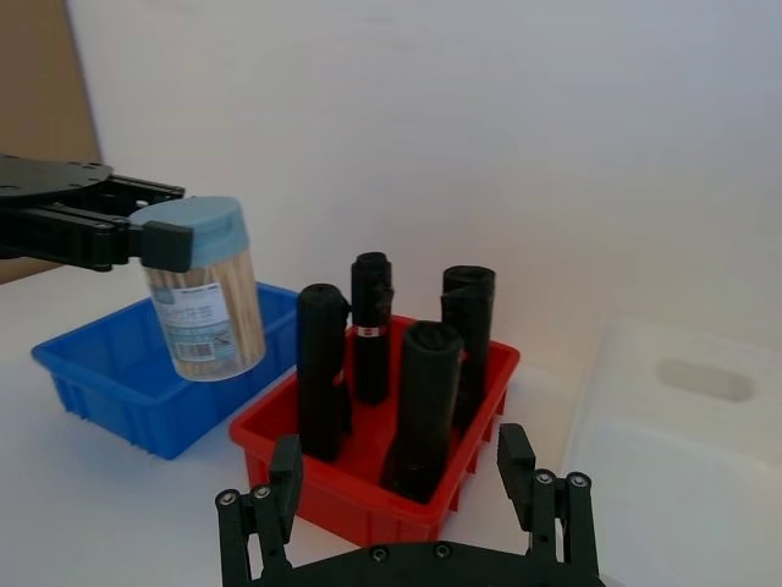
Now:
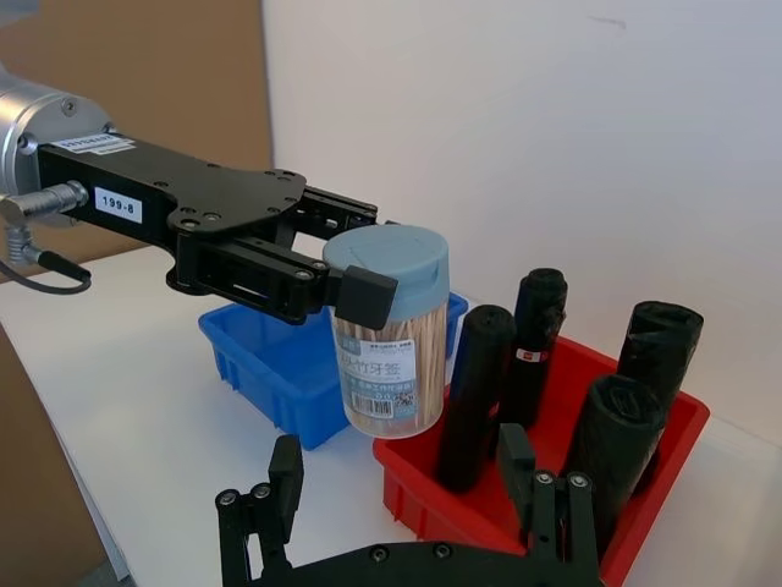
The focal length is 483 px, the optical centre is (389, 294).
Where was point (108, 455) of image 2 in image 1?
out of view
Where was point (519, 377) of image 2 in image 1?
[366, 355]
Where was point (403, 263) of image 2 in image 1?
[198, 216]
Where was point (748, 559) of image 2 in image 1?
[559, 464]
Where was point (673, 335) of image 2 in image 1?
[475, 289]
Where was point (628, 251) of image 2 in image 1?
[446, 236]
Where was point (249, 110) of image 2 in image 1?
[74, 142]
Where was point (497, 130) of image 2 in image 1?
[323, 142]
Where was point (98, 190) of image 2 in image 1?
out of view
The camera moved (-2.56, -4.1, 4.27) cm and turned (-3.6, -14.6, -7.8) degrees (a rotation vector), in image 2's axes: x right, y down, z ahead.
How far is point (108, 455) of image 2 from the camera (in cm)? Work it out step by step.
Same point in image 1: out of view, so can't triangulate
Depth by eye ≈ 42.3 cm
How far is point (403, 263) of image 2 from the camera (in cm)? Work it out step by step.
Same point in image 1: (198, 216)
Lens distortion: small
With the camera's turn undone = (198, 216) rotated by (3.6, 14.6, 7.8) degrees = (342, 174)
Disparity in y = 174 - 263 = -89 px
Pixels from centre = 174 - 294 = -120 px
Depth = (focal length × move down - pixels from centre × move ahead) / disparity = (483 × (-4.1) - (-120) × 4.27) / (-89) = (-1980.3 - (-512.4)) / (-89) = -1467.9 / (-89) = 16.5 cm
